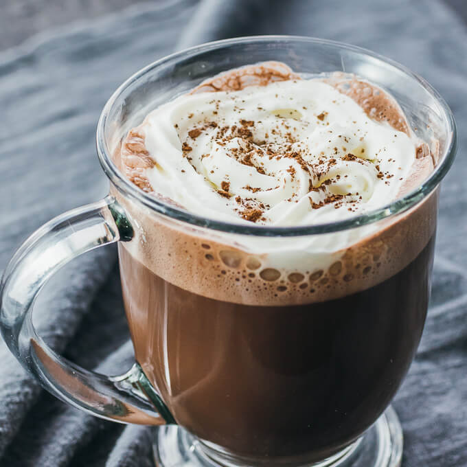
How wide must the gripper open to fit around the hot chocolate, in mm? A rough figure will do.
80 mm
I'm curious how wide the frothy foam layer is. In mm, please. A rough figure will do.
80 mm
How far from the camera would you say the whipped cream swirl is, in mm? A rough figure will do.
300 mm
